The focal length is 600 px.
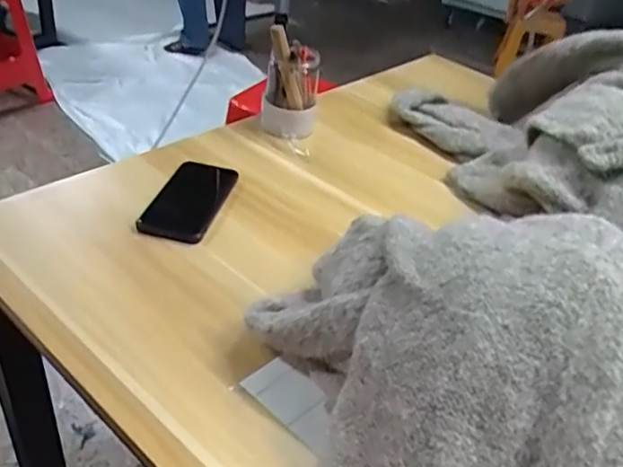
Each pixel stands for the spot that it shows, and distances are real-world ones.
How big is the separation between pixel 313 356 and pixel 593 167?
0.390 m

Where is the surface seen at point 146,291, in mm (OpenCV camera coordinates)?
(-166, 58, 603)

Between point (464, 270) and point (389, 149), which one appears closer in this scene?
point (464, 270)

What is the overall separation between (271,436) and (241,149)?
1.372ft

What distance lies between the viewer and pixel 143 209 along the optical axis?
2.269ft

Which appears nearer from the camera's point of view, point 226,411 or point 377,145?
point 226,411

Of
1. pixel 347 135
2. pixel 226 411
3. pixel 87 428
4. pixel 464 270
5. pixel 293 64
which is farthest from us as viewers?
pixel 87 428

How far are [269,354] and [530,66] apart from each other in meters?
0.652

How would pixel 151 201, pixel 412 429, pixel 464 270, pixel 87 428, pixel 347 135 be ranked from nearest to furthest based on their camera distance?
pixel 412 429
pixel 464 270
pixel 151 201
pixel 347 135
pixel 87 428

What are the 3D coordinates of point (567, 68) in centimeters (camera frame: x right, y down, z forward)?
(37.6, -24.1, 87.9)

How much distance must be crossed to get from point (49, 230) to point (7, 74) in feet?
5.829

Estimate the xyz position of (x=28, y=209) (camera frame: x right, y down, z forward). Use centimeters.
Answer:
(-31.6, -2.7, 67.0)

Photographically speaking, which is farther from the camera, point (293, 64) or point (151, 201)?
point (293, 64)

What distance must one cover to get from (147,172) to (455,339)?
0.461 metres

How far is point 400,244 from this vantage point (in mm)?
499

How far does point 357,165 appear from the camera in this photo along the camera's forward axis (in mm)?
948

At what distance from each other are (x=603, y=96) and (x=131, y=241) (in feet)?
1.881

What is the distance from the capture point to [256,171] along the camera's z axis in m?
0.788

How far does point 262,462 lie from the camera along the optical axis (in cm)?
47.0

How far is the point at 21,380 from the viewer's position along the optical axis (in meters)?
0.728

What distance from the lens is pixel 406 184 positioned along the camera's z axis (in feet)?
3.276

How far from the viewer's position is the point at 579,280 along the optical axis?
42.7 centimetres

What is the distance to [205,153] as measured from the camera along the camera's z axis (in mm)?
786
